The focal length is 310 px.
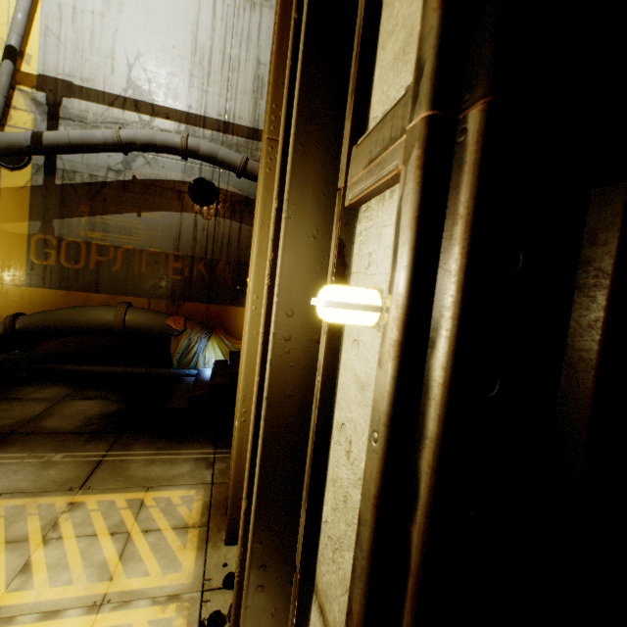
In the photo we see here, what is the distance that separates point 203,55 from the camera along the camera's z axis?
29.5ft

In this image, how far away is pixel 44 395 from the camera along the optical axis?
20.6 ft

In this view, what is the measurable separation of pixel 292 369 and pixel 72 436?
5367 millimetres

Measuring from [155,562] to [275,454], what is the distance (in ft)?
8.61

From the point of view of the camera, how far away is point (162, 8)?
8.63m

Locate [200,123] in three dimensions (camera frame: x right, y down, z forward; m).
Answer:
(-3.29, -5.51, 9.12)

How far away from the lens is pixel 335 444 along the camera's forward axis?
114 cm

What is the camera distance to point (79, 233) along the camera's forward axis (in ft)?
28.2

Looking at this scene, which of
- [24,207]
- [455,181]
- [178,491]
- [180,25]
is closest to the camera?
[455,181]

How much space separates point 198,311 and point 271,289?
8503 mm

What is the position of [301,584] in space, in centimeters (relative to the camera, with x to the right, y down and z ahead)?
(-5, 106, 123)

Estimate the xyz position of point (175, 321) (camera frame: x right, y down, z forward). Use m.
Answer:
(-3.67, 0.22, 8.37)

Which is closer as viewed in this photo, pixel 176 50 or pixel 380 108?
pixel 380 108

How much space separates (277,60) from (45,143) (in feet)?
24.6

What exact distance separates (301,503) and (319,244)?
3.71 ft

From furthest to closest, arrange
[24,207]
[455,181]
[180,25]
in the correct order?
[180,25] → [24,207] → [455,181]

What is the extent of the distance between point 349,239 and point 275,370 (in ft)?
1.99

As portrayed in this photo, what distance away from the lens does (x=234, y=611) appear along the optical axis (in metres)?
1.81

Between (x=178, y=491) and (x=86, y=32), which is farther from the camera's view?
(x=86, y=32)

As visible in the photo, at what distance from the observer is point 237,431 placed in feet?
10.1

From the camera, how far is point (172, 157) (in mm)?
9008

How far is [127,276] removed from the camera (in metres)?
8.98

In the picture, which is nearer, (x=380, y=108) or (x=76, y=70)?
(x=380, y=108)
